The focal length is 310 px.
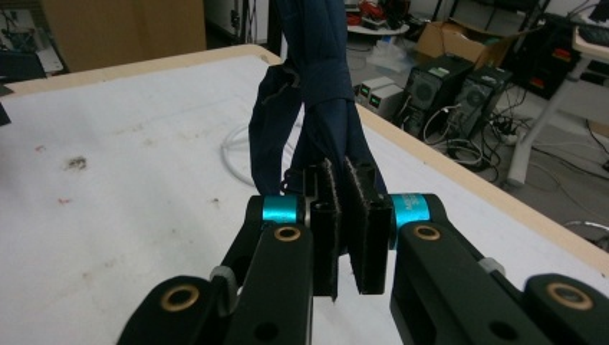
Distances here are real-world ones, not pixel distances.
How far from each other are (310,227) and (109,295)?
0.723 feet

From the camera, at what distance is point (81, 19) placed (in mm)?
1485

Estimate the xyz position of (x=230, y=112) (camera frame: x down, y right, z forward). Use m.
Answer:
(-0.083, -0.104, 0.439)

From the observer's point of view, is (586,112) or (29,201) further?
(586,112)

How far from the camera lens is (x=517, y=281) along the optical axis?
280 millimetres

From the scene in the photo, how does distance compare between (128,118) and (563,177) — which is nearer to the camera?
(128,118)

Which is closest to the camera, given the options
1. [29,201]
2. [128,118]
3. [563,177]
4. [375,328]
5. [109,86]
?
[375,328]

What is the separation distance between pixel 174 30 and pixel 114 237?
1825 mm

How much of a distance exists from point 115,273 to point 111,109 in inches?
10.16

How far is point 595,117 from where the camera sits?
140.5 cm

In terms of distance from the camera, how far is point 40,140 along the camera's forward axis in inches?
13.80

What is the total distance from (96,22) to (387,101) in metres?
1.52

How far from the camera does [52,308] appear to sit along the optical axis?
0.715 ft

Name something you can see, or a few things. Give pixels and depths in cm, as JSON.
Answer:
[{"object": "strap", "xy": [316, 92], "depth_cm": 10.1}]

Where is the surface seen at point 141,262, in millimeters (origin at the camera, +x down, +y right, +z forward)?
(73, -132, 252)

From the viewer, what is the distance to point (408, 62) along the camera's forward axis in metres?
2.59

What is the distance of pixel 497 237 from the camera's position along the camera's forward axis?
12.44 inches

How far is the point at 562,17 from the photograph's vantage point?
2.07m
